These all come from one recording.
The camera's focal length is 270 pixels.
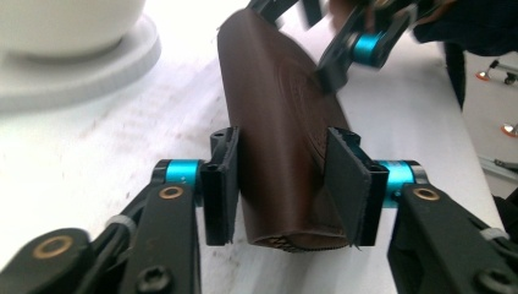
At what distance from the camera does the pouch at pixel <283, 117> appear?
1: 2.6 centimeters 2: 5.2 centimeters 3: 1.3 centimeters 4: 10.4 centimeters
4: 10.4 centimeters
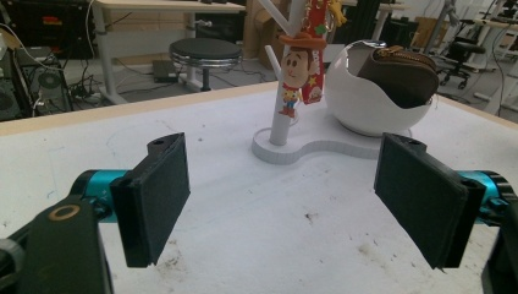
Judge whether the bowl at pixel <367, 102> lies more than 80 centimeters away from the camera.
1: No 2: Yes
1: No
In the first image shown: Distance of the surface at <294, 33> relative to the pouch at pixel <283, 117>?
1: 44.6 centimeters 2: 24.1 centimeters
2: 24.1 centimeters
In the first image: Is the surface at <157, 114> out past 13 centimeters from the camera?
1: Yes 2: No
1: Yes
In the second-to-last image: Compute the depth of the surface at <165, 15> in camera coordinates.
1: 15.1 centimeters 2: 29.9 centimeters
2: 29.9 centimeters
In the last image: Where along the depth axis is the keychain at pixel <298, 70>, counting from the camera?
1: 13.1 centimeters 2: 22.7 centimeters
2: 22.7 centimeters
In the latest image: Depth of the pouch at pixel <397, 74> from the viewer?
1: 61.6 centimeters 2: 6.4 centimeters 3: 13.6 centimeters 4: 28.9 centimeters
4: 28.9 centimeters
